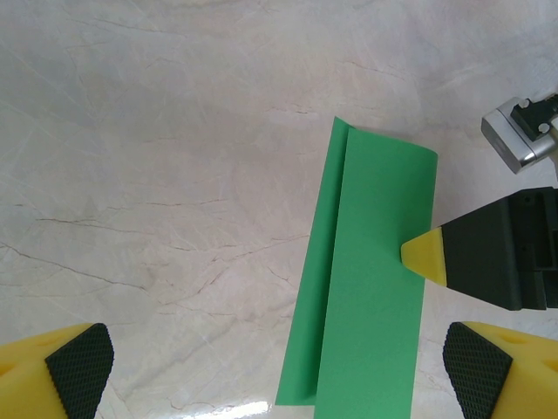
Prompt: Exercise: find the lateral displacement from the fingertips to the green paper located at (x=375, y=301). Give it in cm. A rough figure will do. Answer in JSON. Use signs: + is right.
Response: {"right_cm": 7}

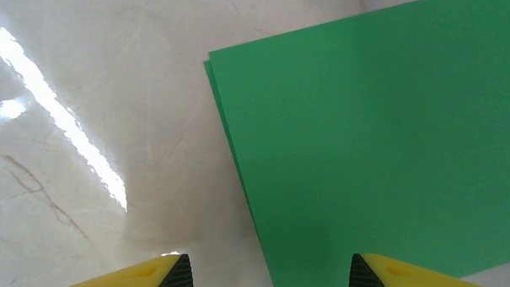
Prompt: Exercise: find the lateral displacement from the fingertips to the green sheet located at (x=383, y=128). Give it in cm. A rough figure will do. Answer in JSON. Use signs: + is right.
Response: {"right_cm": 4}

